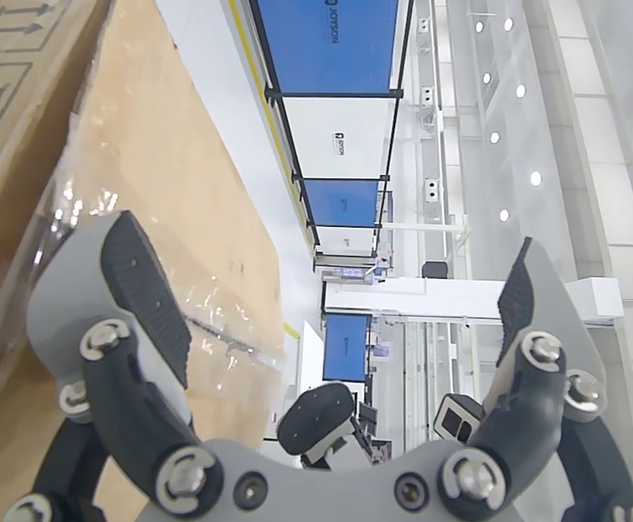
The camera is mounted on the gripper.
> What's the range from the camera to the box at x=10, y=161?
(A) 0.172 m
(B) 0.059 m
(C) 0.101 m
(C) 0.101 m
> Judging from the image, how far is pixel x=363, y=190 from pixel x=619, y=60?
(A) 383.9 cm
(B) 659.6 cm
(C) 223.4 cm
(A) 383.9 cm
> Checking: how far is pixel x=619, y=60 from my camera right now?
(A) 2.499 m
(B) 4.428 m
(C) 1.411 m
(B) 4.428 m
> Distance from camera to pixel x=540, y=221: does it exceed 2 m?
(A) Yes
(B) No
(A) Yes
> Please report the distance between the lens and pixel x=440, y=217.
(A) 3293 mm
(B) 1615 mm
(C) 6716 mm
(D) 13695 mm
(C) 6716 mm
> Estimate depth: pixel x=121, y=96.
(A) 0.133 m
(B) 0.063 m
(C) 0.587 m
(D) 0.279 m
(A) 0.133 m
